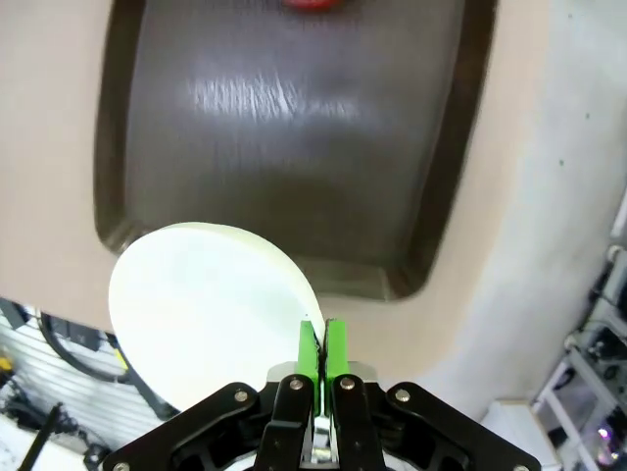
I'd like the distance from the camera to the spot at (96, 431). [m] about 0.629 m
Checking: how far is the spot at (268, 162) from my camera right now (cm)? about 27.1 cm
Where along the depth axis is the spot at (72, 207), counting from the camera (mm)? about 282 mm
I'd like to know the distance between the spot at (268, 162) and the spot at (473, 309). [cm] about 128.3 cm
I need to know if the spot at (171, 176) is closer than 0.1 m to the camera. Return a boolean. false
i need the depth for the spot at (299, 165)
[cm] about 27.2 cm
